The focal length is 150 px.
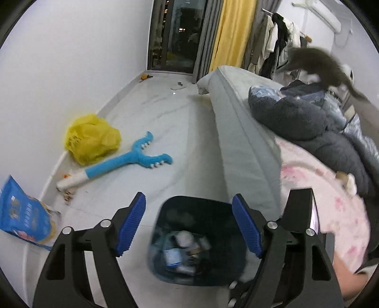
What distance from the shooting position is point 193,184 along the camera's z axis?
715 mm

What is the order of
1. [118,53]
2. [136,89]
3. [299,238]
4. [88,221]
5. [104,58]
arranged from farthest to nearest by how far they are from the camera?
[136,89] → [118,53] → [104,58] → [88,221] → [299,238]

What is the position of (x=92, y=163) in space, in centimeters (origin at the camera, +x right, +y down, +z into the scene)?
(-52.9, 3.3, 67.5)

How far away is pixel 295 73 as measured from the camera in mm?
1370

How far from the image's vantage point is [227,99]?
2.191ft

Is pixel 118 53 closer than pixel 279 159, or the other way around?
pixel 279 159

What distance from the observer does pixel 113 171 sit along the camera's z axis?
2.279 ft

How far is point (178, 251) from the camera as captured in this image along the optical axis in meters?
0.47

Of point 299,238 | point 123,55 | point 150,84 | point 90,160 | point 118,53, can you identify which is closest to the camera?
point 299,238

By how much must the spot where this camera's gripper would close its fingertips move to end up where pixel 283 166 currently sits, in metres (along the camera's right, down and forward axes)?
(0.204, -0.016, 0.136)

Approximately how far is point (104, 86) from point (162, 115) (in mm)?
545

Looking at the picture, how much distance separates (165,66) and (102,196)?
2062mm

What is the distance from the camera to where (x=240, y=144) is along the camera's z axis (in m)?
0.46

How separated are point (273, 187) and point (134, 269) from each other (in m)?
0.54

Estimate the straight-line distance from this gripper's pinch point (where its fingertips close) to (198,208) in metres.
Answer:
0.28

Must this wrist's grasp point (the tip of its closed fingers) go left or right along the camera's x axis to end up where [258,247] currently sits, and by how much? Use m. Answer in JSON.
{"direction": "right", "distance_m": 0.038}

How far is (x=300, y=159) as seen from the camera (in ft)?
0.88

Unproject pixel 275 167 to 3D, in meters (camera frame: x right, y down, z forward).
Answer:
(0.196, 0.023, 0.289)

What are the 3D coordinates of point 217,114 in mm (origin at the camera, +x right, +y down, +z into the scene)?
(158, -237, 768)

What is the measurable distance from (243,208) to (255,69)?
75.72 inches

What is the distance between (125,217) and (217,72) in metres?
1.18

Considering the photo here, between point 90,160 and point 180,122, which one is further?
point 180,122

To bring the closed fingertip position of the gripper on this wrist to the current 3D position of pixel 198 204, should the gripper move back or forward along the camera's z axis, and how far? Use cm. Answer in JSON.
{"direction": "forward", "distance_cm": 24.8}

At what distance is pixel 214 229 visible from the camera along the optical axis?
0.47m

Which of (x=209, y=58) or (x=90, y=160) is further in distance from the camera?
(x=209, y=58)

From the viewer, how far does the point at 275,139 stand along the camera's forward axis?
32.6cm

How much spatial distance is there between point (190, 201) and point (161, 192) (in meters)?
0.32
